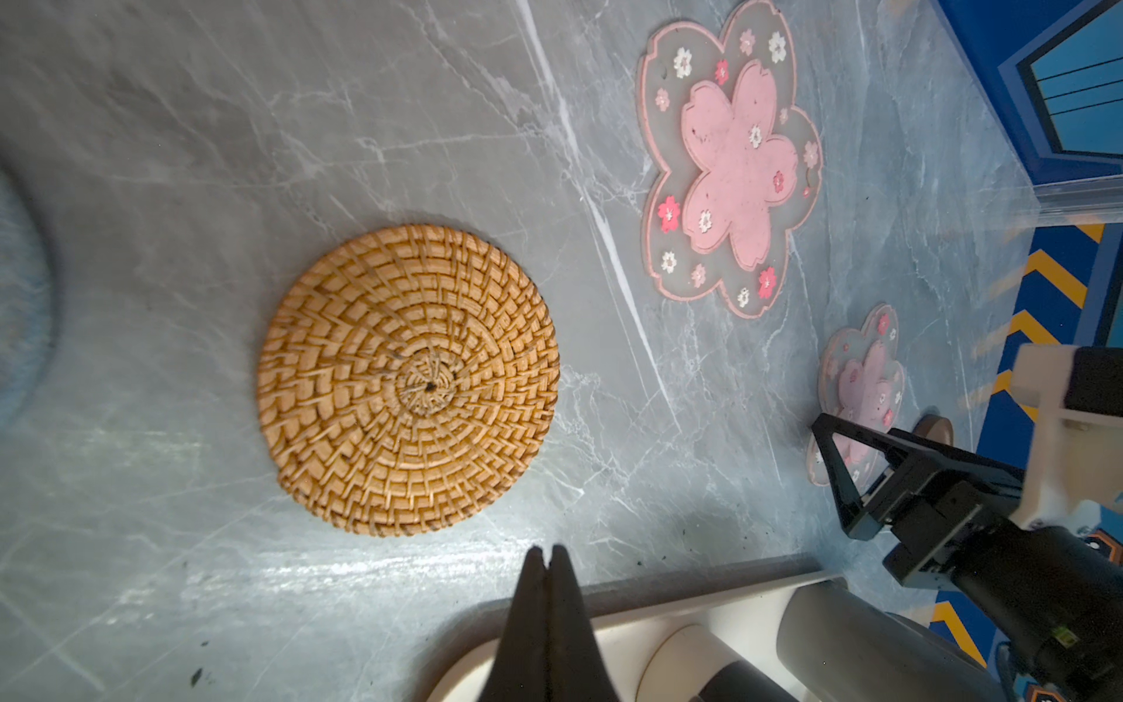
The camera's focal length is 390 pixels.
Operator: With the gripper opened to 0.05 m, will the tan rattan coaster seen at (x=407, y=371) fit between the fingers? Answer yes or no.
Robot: No.
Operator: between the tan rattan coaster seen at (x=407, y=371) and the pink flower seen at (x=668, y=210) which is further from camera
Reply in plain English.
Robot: The pink flower is deeper.
